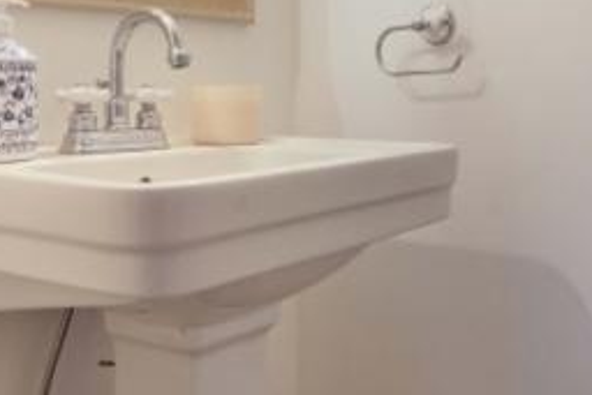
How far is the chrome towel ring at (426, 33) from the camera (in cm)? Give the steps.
Endpoints: (373, 47), (464, 48)
Actual size ≈ 16.0 cm
Size in pixels = √((464 − 373)² + (48 − 47)²) = 91 px
Focal length ≈ 780 px
Depth = focal length × actual size ÷ size in pixels = 780 × 16.0 ÷ 91 = 137.1 cm
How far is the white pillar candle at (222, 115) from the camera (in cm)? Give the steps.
Endpoints: (190, 115), (261, 115)
Actual size ≈ 11.8 cm
Size in pixels = 261 − 190 = 71 px
Depth = focal length × actual size ÷ size in pixels = 780 × 11.8 ÷ 71 = 129.6 cm
